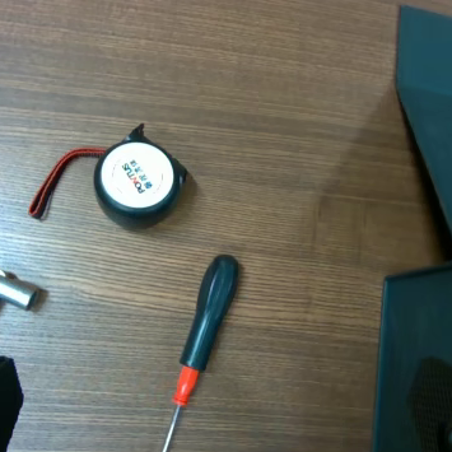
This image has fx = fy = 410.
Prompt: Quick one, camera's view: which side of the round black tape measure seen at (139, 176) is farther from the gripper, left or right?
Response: Left

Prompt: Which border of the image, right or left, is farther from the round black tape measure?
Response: Right

